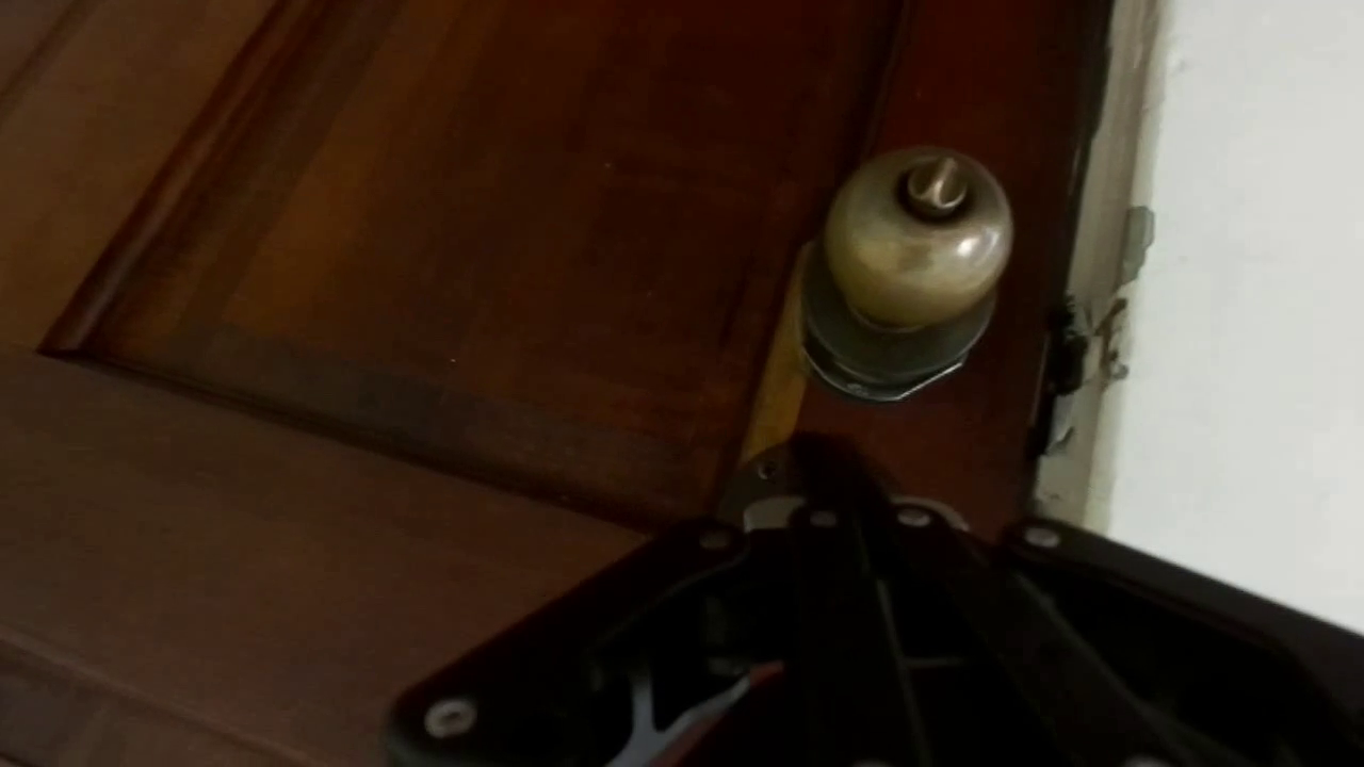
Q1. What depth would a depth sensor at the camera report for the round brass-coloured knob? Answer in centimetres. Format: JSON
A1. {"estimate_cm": 21.0}

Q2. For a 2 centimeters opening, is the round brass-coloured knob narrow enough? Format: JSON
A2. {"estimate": false}

